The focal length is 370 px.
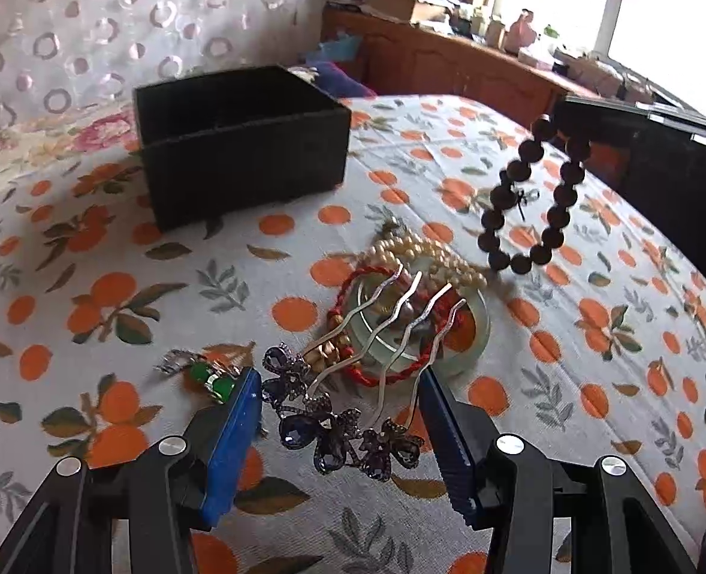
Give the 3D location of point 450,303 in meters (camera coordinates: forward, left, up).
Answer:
(0.176, -0.048, -0.008)

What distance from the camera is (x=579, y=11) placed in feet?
3.65

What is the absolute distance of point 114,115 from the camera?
0.90 meters

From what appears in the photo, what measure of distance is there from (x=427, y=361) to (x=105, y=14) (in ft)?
6.77

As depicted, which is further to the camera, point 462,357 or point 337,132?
point 337,132

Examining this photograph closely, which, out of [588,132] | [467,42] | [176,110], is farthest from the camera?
[467,42]

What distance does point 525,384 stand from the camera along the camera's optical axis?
159 mm

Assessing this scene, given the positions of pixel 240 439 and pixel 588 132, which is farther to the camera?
pixel 588 132

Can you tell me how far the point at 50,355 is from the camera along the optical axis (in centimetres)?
13.0

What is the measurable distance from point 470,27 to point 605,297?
1.85 meters

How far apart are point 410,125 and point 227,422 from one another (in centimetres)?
33.7

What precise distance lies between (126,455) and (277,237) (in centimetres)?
13.8

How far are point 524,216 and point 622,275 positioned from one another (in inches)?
3.72

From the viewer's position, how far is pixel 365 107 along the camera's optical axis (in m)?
0.36

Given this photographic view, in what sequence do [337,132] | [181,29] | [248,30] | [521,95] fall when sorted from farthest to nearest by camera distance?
[248,30] > [181,29] > [521,95] > [337,132]

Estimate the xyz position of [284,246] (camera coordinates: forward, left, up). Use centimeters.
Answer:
(20.0, 3.8, 2.2)

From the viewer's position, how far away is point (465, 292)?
188 millimetres

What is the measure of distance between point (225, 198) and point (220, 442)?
15.9 cm

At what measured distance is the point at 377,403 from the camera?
0.467 ft

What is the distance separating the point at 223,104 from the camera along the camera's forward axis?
26.4 cm

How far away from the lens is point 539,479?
0.06m

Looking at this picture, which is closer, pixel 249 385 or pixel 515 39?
pixel 249 385

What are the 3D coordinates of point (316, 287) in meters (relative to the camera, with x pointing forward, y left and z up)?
(0.183, 0.018, 0.000)
